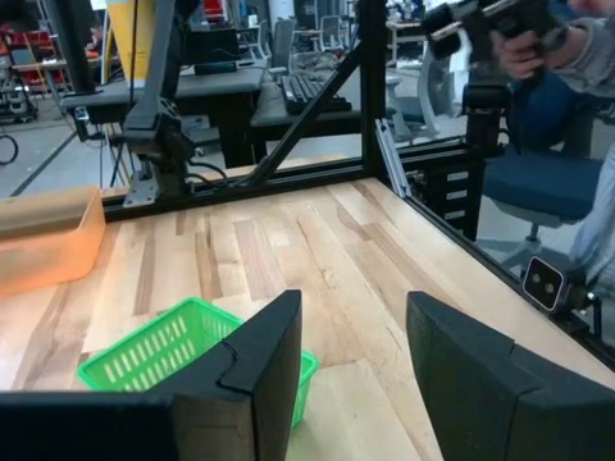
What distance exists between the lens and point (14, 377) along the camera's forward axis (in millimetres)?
393

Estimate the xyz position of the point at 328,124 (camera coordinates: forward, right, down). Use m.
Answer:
(0.941, 0.048, -0.239)

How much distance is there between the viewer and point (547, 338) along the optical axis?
0.379m

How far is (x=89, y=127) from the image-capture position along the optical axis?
1.048m

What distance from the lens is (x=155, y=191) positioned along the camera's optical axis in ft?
2.369

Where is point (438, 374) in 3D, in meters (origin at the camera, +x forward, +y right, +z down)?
(0.083, 0.027, 0.029)

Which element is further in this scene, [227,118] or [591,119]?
[591,119]

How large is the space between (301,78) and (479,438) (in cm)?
130.8

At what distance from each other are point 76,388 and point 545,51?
22.82 inches

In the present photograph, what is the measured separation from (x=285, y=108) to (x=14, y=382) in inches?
32.66

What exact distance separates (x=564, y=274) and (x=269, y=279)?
31.1 centimetres

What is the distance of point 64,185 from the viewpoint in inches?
123.45

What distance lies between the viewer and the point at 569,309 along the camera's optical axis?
1.263 feet

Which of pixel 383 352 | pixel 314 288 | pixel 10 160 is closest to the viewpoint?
pixel 383 352

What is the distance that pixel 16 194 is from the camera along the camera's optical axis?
10.047ft

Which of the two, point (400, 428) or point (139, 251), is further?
point (139, 251)

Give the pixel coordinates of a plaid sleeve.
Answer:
[611, 56]

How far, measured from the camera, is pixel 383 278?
0.487 meters
